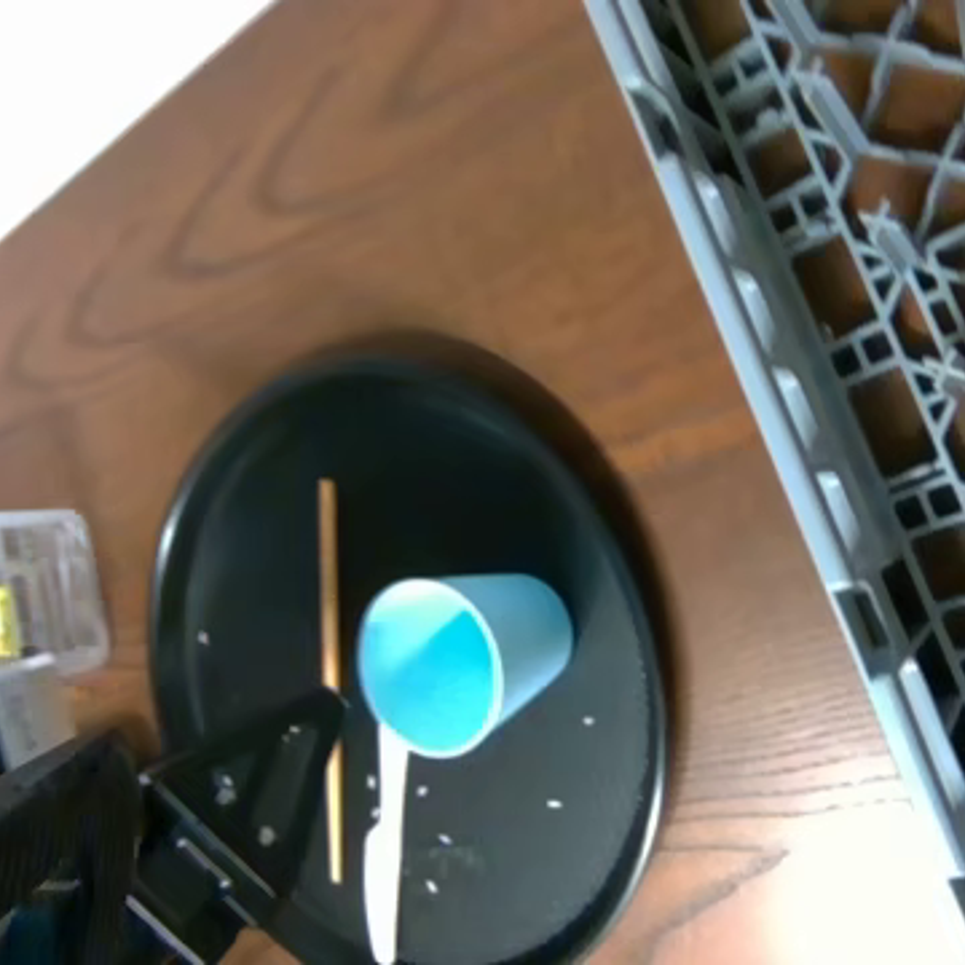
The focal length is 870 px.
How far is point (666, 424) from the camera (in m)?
0.41
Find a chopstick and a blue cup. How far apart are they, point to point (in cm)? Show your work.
Chopstick: at (325, 483), depth ~ 50.8 cm
Blue cup: at (438, 625), depth ~ 40.3 cm
Offset across the image ~ 10.6 cm
Depth offset = 50.8 - 40.3 = 10.5 cm
Total distance = sqrt(offset across the image**2 + depth offset**2) = sqrt(10.6**2 + 10.5**2) = 14.9 cm
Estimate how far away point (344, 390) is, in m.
0.49
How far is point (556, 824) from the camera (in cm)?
44.7
